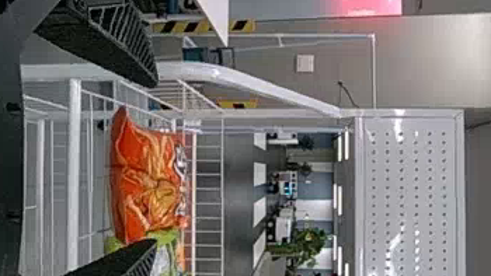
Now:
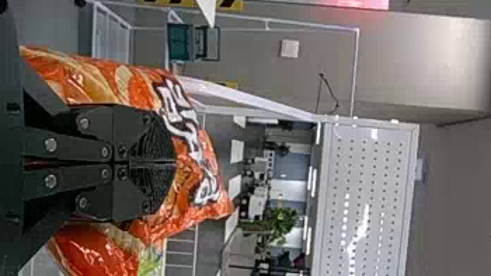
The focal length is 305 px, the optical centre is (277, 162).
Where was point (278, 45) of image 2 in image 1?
[293, 62]
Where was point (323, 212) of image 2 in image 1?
[362, 217]
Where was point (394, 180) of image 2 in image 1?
[441, 174]
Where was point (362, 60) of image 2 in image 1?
[380, 67]
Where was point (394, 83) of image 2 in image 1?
[417, 86]
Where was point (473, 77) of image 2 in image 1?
out of view
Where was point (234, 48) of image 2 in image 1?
[250, 68]
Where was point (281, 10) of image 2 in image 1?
[293, 27]
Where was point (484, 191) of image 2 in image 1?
out of view
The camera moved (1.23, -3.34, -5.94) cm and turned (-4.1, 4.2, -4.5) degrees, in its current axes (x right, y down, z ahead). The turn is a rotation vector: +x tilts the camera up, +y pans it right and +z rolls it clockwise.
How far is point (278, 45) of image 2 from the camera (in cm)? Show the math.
Match in image 1: (293, 62)
Lens distortion: small
Corrected for the turn = (293, 62) rotated by (4.1, -4.2, 4.5) degrees = (280, 38)
Parallax in y = 38 - 45 = -7 px, too small to triangulate
Estimated depth ≈ 220.6 cm
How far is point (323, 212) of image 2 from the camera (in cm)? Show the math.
Match in image 1: (362, 217)
Lens distortion: small
Corrected for the turn = (362, 217) rotated by (4.1, -4.2, 4.5) degrees = (334, 199)
Parallax in y = 199 - 212 = -13 px
Pixels from centre = 199 - 162 = 37 px
Depth = (focal length · move down - pixels from centre · move ahead) / parallax = (305 · (-3.34) - 37 · (-5.94)) / (-13) = (-1018.7 - (-219.78)) / (-13) = -798.92 / (-13) = 61.5 cm
